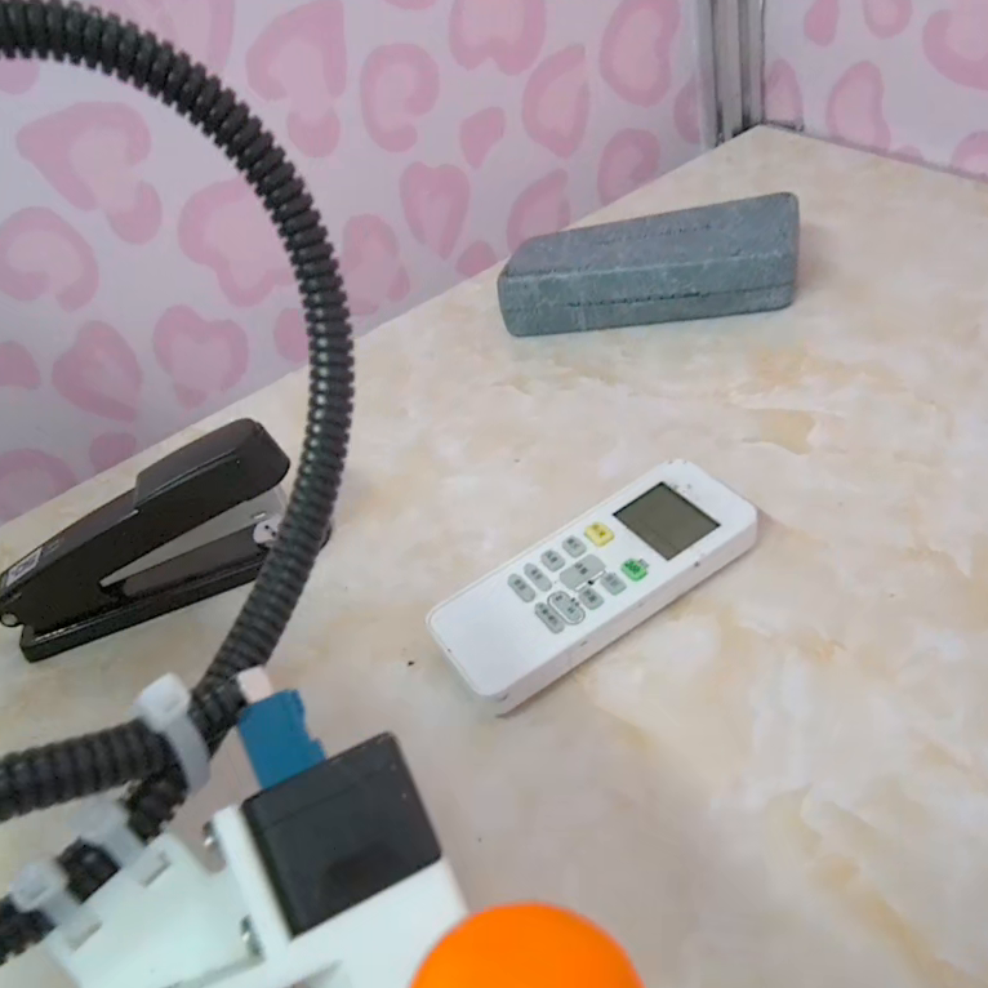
Someone sees this photo directly on a screen. Which half, right or left, should they look at to find the grey case at (708,261)?

Right.

Swinging the camera right or left: which one points it more away from the black stapler?

Right.

